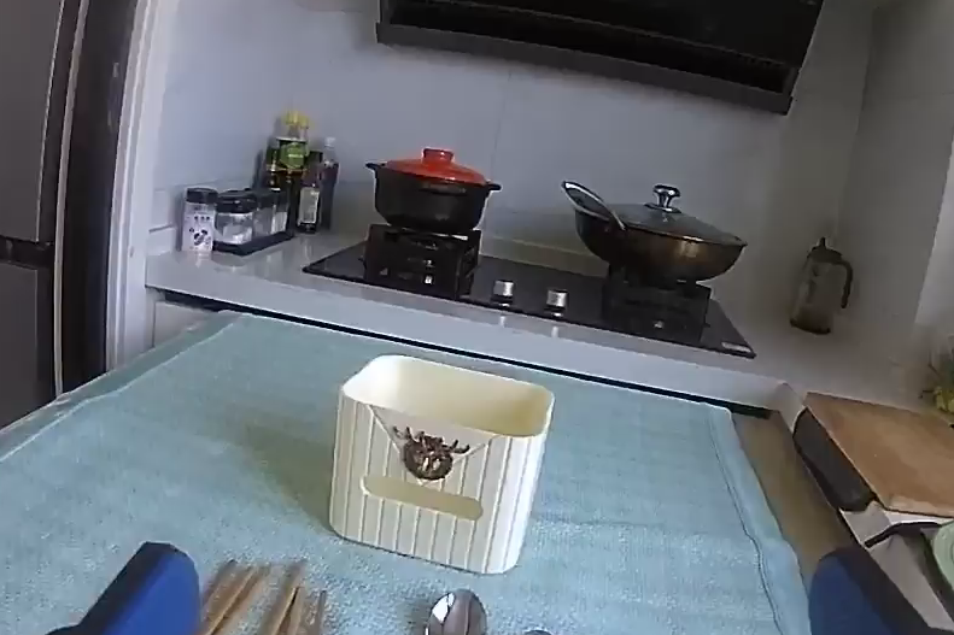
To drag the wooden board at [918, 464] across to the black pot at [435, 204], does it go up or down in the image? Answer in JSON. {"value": "up"}
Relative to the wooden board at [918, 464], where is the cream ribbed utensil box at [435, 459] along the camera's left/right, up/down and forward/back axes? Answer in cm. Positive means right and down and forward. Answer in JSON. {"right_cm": -51.3, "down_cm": -5.3, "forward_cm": -17.2}
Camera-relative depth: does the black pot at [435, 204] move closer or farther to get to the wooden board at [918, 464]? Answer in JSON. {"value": "closer"}
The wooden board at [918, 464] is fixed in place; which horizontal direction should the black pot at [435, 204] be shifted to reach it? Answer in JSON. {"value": "right"}
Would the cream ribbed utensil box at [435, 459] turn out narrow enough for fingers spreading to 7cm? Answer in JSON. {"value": false}
